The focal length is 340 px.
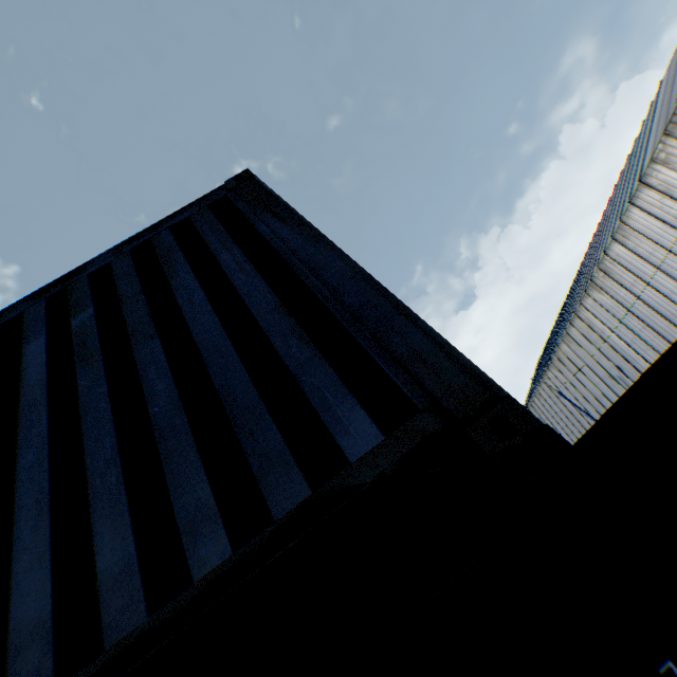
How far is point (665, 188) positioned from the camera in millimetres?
19484

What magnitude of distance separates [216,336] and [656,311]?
3107 centimetres

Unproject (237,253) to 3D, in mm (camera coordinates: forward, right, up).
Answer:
(2357, -704, 593)

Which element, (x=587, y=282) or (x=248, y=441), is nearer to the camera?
(x=248, y=441)

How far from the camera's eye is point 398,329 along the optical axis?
5.40 ft

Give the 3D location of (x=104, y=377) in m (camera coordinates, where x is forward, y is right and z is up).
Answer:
(1.99, -1.38, -0.23)

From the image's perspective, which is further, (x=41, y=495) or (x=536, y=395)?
(x=536, y=395)

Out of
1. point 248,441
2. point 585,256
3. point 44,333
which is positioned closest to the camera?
point 248,441

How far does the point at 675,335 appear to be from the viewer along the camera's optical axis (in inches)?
893

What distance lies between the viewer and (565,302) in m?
43.1

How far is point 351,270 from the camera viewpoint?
1.96m

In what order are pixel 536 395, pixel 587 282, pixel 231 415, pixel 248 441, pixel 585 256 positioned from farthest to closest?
pixel 536 395
pixel 585 256
pixel 587 282
pixel 231 415
pixel 248 441

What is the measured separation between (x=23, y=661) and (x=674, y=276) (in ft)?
99.0

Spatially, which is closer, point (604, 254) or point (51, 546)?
point (51, 546)

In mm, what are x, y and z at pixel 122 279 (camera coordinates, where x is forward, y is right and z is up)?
(2529, -1616, 439)

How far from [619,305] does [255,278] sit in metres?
32.3

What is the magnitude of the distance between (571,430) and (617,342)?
1653cm

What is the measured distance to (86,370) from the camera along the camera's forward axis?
6.76 feet

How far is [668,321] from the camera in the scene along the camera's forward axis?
2272 cm

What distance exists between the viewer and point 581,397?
3528 centimetres

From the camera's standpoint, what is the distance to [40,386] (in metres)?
2.08

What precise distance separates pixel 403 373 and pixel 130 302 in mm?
1960

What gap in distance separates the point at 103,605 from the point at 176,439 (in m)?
0.64
